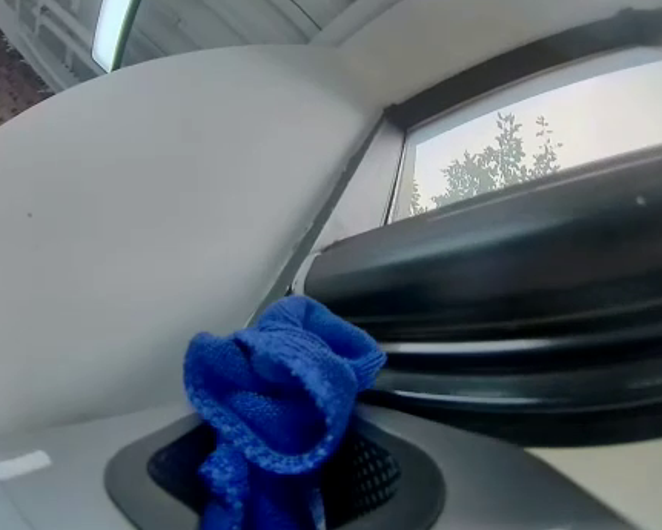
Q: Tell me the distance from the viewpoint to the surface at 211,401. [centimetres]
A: about 7 centimetres
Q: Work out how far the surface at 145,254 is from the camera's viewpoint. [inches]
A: about 5 inches
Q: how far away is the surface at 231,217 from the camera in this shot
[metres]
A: about 0.21 metres
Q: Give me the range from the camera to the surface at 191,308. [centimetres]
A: about 16 centimetres
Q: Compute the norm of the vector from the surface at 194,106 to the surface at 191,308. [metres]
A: about 0.22 metres
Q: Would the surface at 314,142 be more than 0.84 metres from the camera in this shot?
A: no
